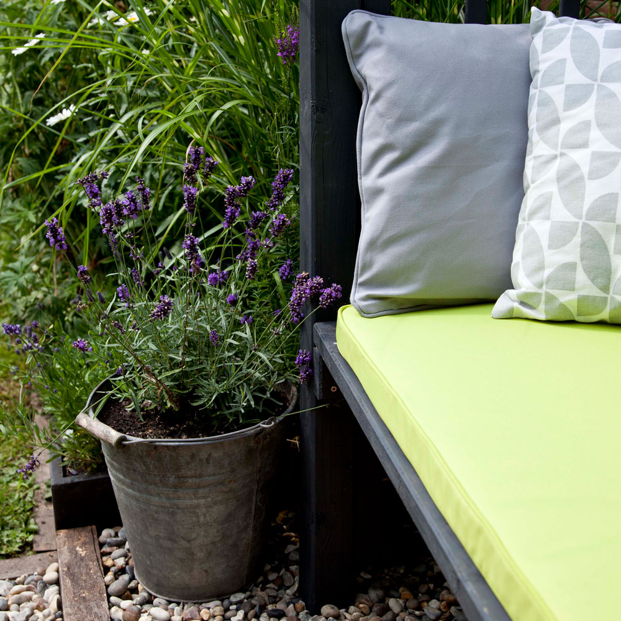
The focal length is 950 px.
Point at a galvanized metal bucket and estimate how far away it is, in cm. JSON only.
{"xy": [193, 503], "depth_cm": 138.7}
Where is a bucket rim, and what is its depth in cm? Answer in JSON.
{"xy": [128, 438], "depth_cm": 134.0}
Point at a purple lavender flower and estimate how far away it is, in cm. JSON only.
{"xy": [235, 200], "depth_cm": 132.6}
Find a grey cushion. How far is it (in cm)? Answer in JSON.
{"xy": [437, 159], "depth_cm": 125.9}
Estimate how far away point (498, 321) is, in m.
1.263
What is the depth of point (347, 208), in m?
1.349
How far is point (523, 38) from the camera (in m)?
1.322
